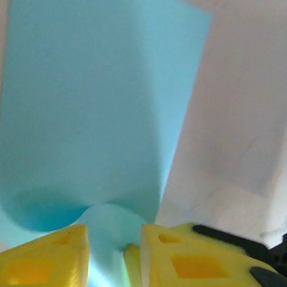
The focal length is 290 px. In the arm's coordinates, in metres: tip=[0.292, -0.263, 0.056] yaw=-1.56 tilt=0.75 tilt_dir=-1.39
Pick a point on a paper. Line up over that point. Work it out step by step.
Paper: pixel (95, 101)
Spot straight below the gripper: (50, 193)
Offset right in the image ≈ 0.023 m
Offset up in the image ≈ 0.035 m
Image right, in the arm's axes = (cos(yaw), sin(yaw)) = (cos(-1.56), sin(-1.56)) = (0.011, -1.000)
Image up, in the arm's axes = (-sin(yaw), cos(yaw)) = (1.000, 0.011)
Move = offset right * image right + offset up * image up = 0.023 * (0.011, -1.000) + 0.035 * (1.000, 0.011) = (0.035, -0.023) m
Goal = tip + move = (0.292, -0.263) + (0.035, -0.023) = (0.327, -0.286) m
Length of the move = sqrt(0.035^2 + (-0.023)^2) = 0.042 m
Lined up before the move (within 0.02 m)? 0.042 >= 0.02, so no
